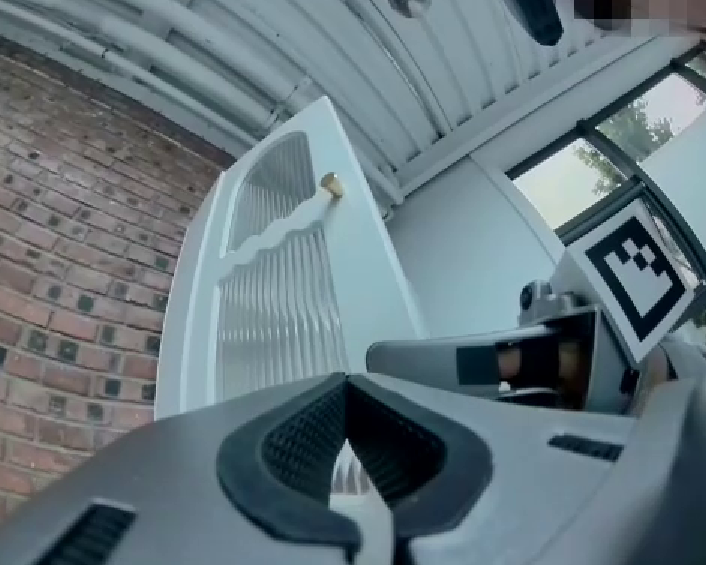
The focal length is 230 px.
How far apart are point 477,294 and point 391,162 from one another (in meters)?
1.195

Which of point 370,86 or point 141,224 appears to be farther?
point 370,86

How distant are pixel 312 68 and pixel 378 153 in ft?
2.586

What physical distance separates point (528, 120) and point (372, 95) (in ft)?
4.054

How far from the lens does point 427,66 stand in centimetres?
103.5

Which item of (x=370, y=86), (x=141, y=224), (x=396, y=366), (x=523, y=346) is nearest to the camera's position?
(x=523, y=346)

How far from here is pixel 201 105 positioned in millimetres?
711

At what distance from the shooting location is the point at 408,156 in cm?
165.0

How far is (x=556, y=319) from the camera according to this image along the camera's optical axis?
8.9 cm

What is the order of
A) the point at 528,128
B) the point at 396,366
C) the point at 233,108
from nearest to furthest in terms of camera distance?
the point at 396,366 < the point at 233,108 < the point at 528,128

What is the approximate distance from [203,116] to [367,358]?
47.59 inches

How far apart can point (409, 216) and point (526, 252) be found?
884 millimetres

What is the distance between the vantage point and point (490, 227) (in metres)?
1.290

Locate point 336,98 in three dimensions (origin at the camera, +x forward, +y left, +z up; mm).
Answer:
(1149, 98, 1144)

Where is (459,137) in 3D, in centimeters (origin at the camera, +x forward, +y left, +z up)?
(143.6, -81.8, 109.6)

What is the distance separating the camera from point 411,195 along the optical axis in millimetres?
1754

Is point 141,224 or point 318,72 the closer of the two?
point 141,224

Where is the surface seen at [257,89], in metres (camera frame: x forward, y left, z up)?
(0.848, 0.476, 0.960)

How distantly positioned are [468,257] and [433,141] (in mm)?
994

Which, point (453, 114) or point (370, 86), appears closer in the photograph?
point (370, 86)

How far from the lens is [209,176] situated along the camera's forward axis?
811mm

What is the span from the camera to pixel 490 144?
140.6cm

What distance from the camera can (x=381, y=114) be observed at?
130.4 cm
